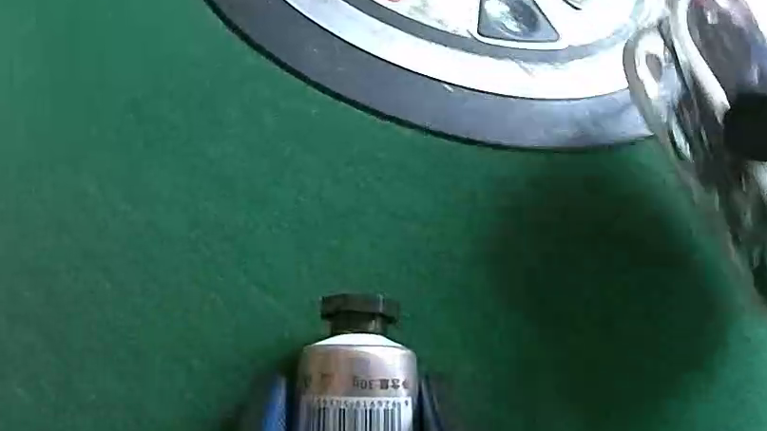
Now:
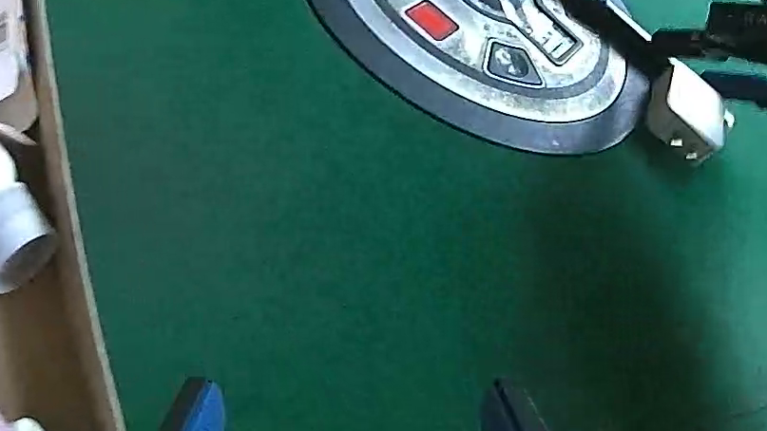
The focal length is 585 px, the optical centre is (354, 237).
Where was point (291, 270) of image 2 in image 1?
[179, 426]
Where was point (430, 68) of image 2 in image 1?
[383, 44]
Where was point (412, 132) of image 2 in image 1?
[363, 154]
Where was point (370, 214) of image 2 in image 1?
[300, 309]
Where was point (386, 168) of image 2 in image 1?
[323, 224]
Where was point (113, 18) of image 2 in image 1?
out of view
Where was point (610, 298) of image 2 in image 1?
[701, 362]
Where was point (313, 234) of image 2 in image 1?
[208, 360]
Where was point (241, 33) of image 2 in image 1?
[95, 52]
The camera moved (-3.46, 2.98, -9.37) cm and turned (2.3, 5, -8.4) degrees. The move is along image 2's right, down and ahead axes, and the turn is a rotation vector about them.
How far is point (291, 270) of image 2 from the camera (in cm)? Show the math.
In image 1: (179, 426)
Lens distortion: too large to triangulate
Depth ~ 21.4 cm
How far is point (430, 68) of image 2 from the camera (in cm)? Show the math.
In image 1: (383, 44)
Lens distortion: too large to triangulate
Depth ~ 27.4 cm
